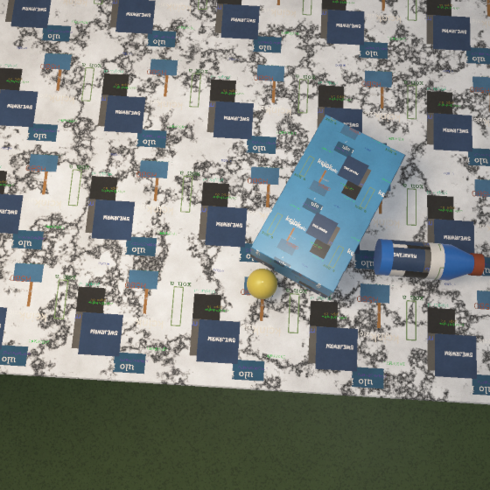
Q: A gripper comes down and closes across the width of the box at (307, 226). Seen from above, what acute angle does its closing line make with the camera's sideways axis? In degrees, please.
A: about 30°
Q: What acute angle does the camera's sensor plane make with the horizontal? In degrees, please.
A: about 11°
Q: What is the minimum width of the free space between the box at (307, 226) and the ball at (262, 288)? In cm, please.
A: about 0.6 centimeters
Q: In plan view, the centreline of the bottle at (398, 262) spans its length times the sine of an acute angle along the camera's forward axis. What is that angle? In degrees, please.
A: about 5°
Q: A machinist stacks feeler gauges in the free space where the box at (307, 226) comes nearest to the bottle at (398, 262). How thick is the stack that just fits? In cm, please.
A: about 2.4 centimeters
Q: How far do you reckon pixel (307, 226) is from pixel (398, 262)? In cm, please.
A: about 13.1 centimeters
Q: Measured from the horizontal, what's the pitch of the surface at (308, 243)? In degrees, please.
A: about 0°
